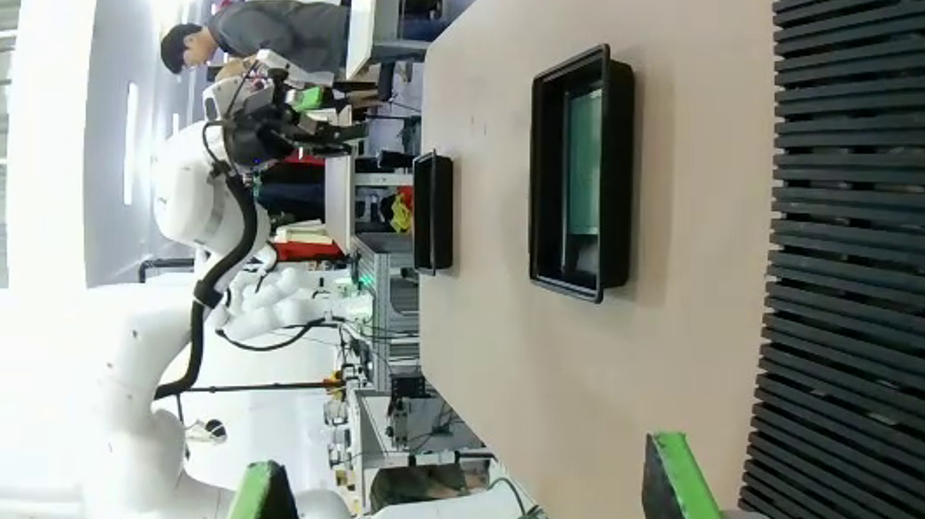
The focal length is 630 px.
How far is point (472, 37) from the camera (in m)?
0.81
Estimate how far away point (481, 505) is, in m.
1.08
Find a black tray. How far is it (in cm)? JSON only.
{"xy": [583, 131], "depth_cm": 52.6}
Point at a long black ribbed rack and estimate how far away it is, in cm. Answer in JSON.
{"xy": [904, 429], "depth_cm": 22.1}
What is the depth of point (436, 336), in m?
1.05
